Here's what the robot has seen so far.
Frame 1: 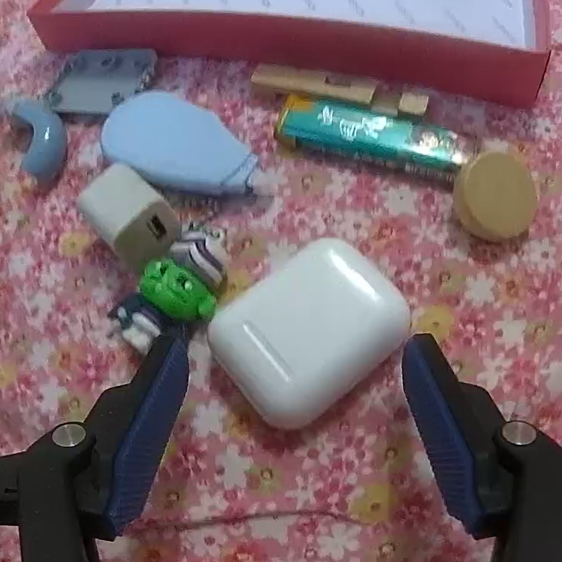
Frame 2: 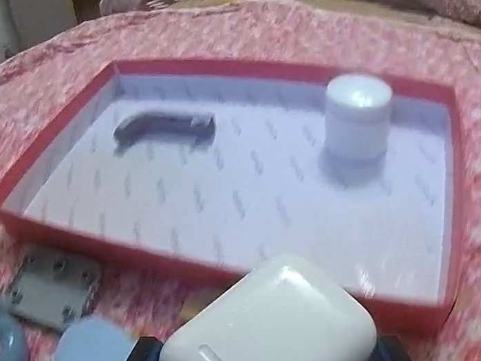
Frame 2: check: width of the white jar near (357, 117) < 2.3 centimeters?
No
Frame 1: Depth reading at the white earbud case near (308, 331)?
About 12.8 centimeters
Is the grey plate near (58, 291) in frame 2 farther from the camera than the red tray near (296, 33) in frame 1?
Yes
